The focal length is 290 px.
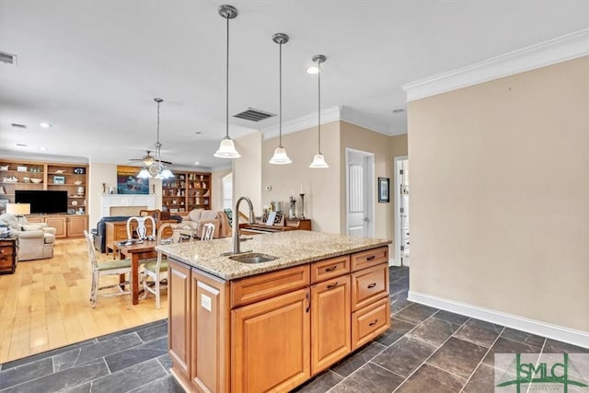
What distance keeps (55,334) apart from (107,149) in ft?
21.2

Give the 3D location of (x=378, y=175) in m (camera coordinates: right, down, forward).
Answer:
(1.52, -0.38, 5.30)

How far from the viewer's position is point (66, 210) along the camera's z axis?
31.3ft

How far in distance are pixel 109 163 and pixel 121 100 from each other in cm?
680

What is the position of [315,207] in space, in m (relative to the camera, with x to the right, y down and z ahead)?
(0.34, 0.18, 4.79)

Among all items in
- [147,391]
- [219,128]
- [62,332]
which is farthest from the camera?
[219,128]

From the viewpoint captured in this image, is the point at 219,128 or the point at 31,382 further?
the point at 219,128

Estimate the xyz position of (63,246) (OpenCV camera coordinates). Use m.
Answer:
(-6.35, 1.36, 8.03)

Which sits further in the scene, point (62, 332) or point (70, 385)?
point (62, 332)

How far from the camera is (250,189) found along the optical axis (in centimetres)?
616

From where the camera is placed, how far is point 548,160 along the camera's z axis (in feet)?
8.93

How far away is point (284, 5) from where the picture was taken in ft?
6.97

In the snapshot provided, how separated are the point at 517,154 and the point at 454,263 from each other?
1.31 metres

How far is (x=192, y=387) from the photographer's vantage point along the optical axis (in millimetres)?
1917

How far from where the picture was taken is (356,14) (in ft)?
7.30

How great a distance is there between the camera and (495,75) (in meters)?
3.03

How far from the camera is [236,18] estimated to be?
2.27 meters

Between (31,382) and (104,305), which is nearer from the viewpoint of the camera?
(31,382)

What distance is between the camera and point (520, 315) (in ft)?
9.42

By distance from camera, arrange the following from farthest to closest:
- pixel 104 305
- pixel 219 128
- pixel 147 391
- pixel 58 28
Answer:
pixel 219 128, pixel 104 305, pixel 58 28, pixel 147 391

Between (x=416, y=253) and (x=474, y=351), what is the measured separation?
1.30m

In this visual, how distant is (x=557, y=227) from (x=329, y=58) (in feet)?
8.69

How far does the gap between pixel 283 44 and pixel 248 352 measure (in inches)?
97.2
